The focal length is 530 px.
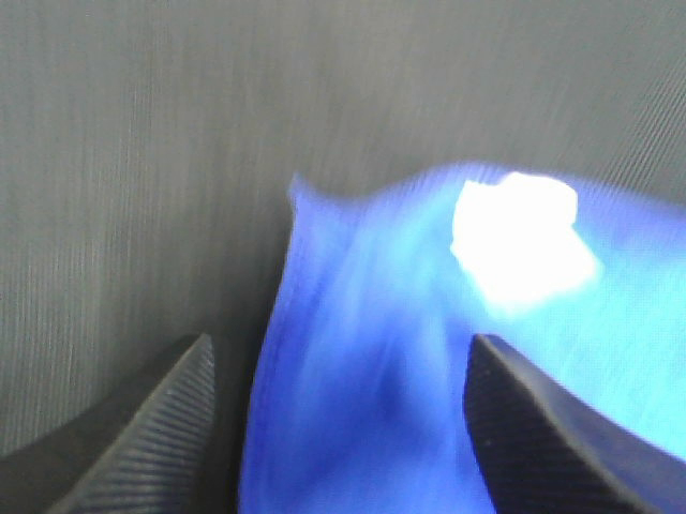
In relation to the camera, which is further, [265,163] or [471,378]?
[265,163]

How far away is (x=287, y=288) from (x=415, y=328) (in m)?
0.036

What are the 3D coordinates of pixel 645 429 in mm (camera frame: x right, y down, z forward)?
(83, 54, 146)

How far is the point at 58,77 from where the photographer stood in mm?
156

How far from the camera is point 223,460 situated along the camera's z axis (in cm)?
12.7

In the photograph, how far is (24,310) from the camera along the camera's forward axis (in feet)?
0.425

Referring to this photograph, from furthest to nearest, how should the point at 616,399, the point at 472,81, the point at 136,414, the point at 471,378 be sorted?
the point at 472,81 → the point at 616,399 → the point at 471,378 → the point at 136,414

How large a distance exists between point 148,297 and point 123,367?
1.8 centimetres

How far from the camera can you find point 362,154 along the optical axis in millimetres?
163

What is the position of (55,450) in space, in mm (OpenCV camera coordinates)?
(-38, 29, 72)

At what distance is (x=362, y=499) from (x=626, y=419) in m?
0.076

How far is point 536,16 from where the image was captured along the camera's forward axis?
0.202m

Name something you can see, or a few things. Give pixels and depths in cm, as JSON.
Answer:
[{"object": "white tag", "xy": [520, 241], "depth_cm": 16.0}]

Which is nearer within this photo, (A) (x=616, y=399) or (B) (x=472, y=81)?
(A) (x=616, y=399)

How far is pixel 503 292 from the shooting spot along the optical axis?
152 millimetres

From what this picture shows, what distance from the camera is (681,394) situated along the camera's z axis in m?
0.151

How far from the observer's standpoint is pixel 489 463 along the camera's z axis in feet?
0.351

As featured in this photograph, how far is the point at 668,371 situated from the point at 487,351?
0.263 feet
